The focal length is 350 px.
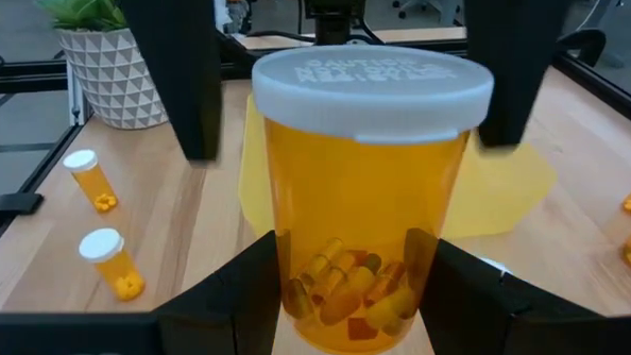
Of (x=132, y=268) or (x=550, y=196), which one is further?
(x=550, y=196)

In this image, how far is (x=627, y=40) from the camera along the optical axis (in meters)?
2.734

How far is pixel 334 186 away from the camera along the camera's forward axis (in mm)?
65

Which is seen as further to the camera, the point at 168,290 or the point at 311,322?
the point at 168,290

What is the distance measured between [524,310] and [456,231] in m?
0.258

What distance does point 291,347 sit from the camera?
0.240 metres

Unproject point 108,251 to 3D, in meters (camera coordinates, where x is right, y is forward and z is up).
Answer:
(-0.142, 0.231, -0.051)

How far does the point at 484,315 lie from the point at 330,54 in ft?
0.203

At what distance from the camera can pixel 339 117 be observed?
53 mm

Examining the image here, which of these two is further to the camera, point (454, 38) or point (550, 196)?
point (454, 38)

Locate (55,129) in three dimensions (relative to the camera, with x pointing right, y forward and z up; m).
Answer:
(-1.538, 1.999, 0.286)

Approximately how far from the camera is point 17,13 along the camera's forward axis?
131.49 inches

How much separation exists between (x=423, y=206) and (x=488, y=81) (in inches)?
1.01

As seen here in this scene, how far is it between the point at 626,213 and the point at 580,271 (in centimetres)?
10.0

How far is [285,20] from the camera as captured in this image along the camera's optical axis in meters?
3.115

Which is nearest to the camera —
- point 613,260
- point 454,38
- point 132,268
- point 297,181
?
point 297,181

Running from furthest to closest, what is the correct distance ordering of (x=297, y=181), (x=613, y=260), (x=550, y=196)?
(x=550, y=196) > (x=613, y=260) > (x=297, y=181)

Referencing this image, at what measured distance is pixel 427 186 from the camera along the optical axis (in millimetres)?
66

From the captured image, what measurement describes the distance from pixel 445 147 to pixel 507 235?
29.7 cm

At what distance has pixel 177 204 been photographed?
13.63 inches

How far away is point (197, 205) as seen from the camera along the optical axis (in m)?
0.346

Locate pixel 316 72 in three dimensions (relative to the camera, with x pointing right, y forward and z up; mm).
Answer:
(0, 62, 19)

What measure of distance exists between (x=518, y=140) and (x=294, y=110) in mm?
47
